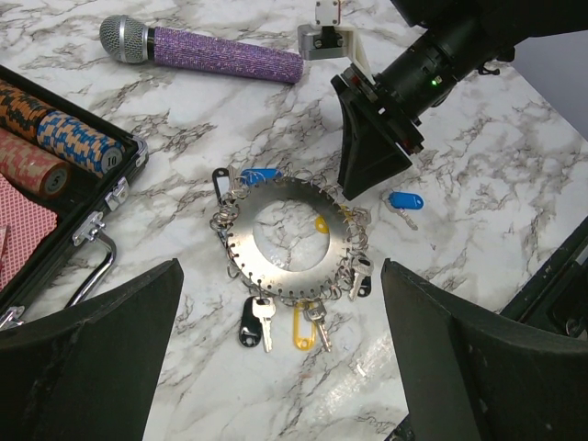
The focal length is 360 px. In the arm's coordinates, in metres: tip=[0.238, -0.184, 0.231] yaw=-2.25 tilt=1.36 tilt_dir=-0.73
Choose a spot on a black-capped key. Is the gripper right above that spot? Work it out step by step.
Black-capped key: pixel (250, 331)
Where the gripper would land: (233, 347)
Offset right in the image: about 0.015 m
Offset up in the image: about 0.015 m
Image right, in the arm's axes = (cos(yaw), sin(yaw)) = (cos(-2.25), sin(-2.25)) = (-0.628, -0.778)
Image up, in the arm's axes = (-sin(yaw), cos(yaw)) = (0.778, -0.628)
Move = offset right * image right + offset up * image up = 0.015 * (-0.628, -0.778) + 0.015 * (0.778, -0.628) = (0.002, -0.021) m
New position = tip + move = (0.238, -0.184) + (0.002, -0.021) = (0.240, -0.205) m
Length of the move = sqrt(0.002^2 + (-0.021)^2) = 0.021 m
Lined up (within 0.02 m)? 0.021 >= 0.02, so no
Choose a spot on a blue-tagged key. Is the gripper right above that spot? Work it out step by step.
Blue-tagged key: pixel (252, 175)
Where the gripper would land: (233, 347)
Offset right in the image: about 0.006 m
Offset up in the image: about 0.186 m
Image right, in the arm's axes = (cos(yaw), sin(yaw)) = (cos(-2.25), sin(-2.25)) = (-0.628, -0.778)
Image up, in the arm's axes = (-sin(yaw), cos(yaw)) = (0.778, -0.628)
Move = offset right * image right + offset up * image up = 0.006 * (-0.628, -0.778) + 0.186 * (0.778, -0.628) = (0.141, -0.121) m
New position = tip + move = (0.238, -0.184) + (0.141, -0.121) = (0.379, -0.305) m
Length of the move = sqrt(0.141^2 + (-0.121)^2) = 0.186 m
Lined up (within 0.02 m)? 0.186 >= 0.02, so no
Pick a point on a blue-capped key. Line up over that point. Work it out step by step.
Blue-capped key: pixel (407, 201)
Where the gripper would land: (233, 347)
Offset right in the image: about 0.201 m
Offset up in the image: about 0.181 m
Image right, in the arm's axes = (cos(yaw), sin(yaw)) = (cos(-2.25), sin(-2.25)) = (-0.628, -0.778)
Image up, in the arm's axes = (-sin(yaw), cos(yaw)) = (0.778, -0.628)
Move = offset right * image right + offset up * image up = 0.201 * (-0.628, -0.778) + 0.181 * (0.778, -0.628) = (0.015, -0.270) m
New position = tip + move = (0.238, -0.184) + (0.015, -0.270) = (0.253, -0.454) m
Length of the move = sqrt(0.015^2 + (-0.270)^2) = 0.270 m
Lined up to begin with (within 0.02 m)? 0.270 >= 0.02, so no
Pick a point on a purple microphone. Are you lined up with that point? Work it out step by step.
Purple microphone: pixel (130, 40)
Where the gripper would land: (233, 347)
Offset right in the image: about -0.146 m
Offset up in the image: about 0.315 m
Image right, in the arm's axes = (cos(yaw), sin(yaw)) = (cos(-2.25), sin(-2.25)) = (-0.628, -0.778)
Image up, in the arm's axes = (-sin(yaw), cos(yaw)) = (0.778, -0.628)
Move = offset right * image right + offset up * image up = -0.146 * (-0.628, -0.778) + 0.315 * (0.778, -0.628) = (0.337, -0.084) m
New position = tip + move = (0.238, -0.184) + (0.337, -0.084) = (0.575, -0.268) m
Length of the move = sqrt(0.337^2 + (-0.084)^2) = 0.347 m
Lined up (within 0.02 m)? 0.347 >= 0.02, so no
